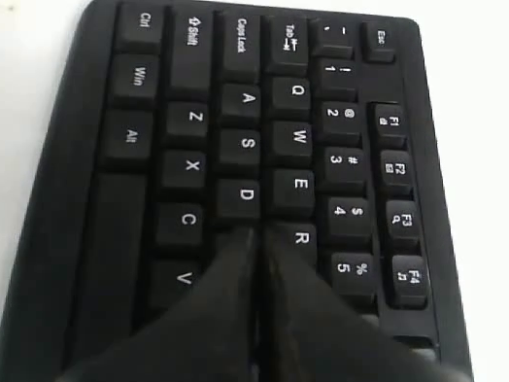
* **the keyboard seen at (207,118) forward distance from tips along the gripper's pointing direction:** 7 cm
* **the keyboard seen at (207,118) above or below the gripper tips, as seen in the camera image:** above
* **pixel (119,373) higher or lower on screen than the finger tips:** lower
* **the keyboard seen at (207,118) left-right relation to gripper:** left
